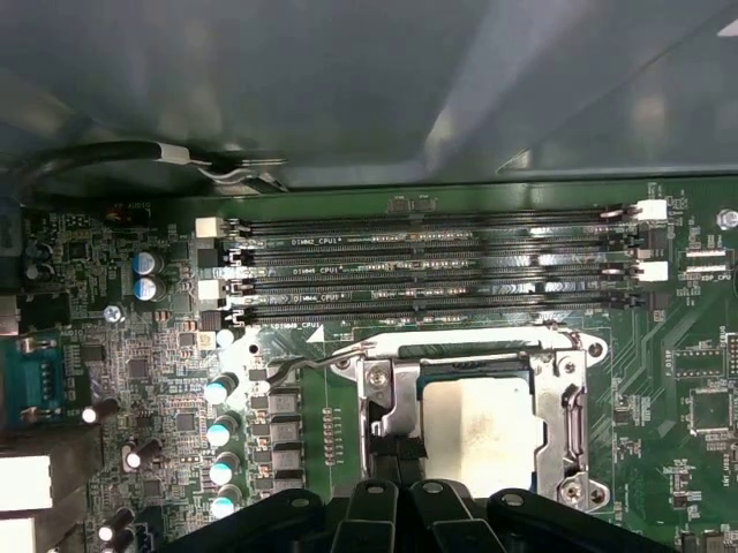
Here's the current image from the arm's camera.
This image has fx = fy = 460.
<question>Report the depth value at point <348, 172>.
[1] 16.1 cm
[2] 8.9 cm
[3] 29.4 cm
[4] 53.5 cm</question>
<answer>1</answer>
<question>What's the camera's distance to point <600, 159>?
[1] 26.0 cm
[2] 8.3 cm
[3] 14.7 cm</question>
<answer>3</answer>
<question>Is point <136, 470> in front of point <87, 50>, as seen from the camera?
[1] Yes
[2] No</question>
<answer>2</answer>
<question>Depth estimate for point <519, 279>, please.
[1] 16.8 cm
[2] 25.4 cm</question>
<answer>1</answer>
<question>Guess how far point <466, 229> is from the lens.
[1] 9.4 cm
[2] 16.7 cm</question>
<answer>2</answer>
